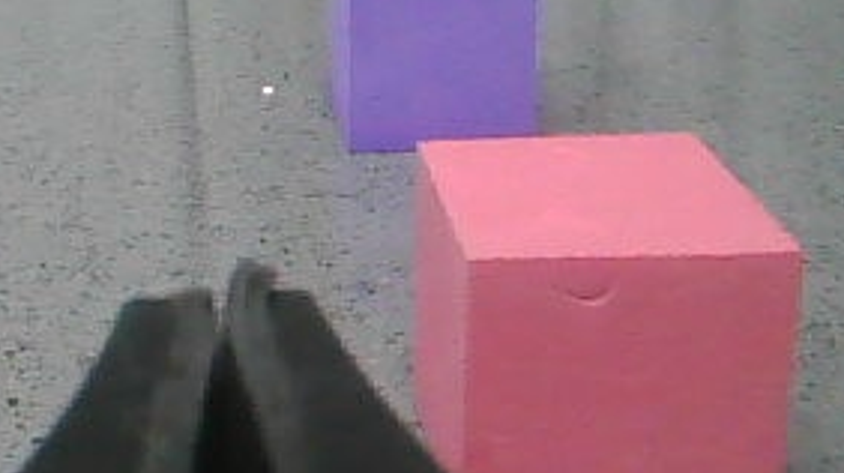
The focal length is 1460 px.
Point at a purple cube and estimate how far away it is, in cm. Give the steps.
Pixel: (435, 10)
Endpoints: (334, 43), (534, 35)
Size in the image = sqrt((534 - 334)**2 + (43 - 35)**2) = 200 px
Real size ~ 6.3 cm
Depth = focal length * real size / size in the image = 1460 * 6.3 / 200 = 46.0 cm
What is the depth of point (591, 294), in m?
0.260
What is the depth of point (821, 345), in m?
0.345
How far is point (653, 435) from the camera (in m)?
0.268
